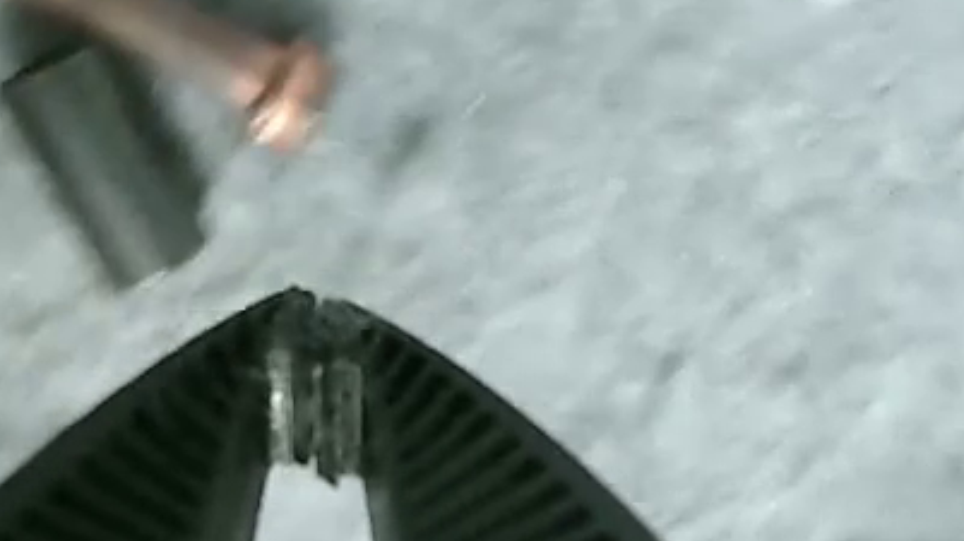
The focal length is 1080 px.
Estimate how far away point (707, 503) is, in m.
0.19
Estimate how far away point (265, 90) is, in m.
0.15
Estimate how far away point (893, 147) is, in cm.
18.3
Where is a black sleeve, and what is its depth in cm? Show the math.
Location: (109, 169)
Edges: (52, 53), (175, 268)
Size in the image = √((175 − 52)² + (268 − 53)²) = 248 px
True size ≈ 3.5 cm
Distance from the camera = focal length × true size / size in the image = 1080 × 3.5 / 248 = 15.2 cm
